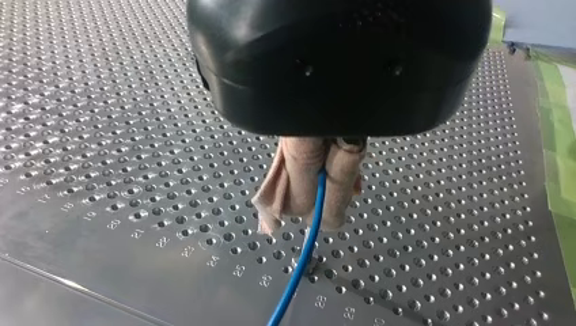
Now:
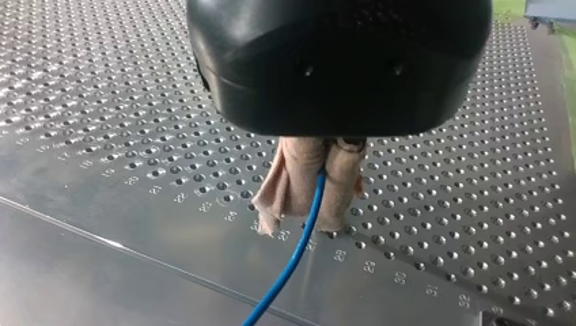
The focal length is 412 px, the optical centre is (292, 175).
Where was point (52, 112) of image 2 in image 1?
[32, 149]
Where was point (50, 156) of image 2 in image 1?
[31, 199]
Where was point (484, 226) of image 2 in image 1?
[460, 266]
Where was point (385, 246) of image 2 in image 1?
[364, 291]
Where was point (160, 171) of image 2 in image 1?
[143, 213]
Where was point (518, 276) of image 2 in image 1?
[492, 319]
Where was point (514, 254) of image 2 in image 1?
[488, 296]
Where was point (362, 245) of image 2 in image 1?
[342, 289]
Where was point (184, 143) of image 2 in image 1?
[166, 181]
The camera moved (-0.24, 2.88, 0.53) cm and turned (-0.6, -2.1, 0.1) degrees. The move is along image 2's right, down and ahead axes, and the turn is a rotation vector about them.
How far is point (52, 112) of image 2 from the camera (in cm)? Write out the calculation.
In image 1: (32, 149)
Lens distortion: small
With the camera's turn undone = (32, 149) rotated by (0.6, 2.1, -0.1) degrees = (52, 146)
Disparity in y = 146 - 112 = 34 px
Pixels from centre = 146 - 175 = -29 px
Depth = (focal length · move down - pixels from centre · move ahead) / disparity = (412 · 2.88 - (-29) · 0.53) / 34 = (1186.56 - (-15.37)) / 34 = 1201.93 / 34 = 35.4 cm
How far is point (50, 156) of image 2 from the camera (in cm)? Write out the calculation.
In image 1: (31, 199)
Lens distortion: small
With the camera's turn undone = (31, 199) rotated by (0.6, 2.1, -0.1) degrees = (52, 195)
Disparity in y = 195 - 156 = 39 px
Pixels from centre = 195 - 175 = 20 px
Depth = (focal length · move down - pixels from centre · move ahead) / disparity = (412 · 2.88 - 20 · 0.53) / 39 = (1186.56 - 10.6) / 39 = 1175.96 / 39 = 30.2 cm
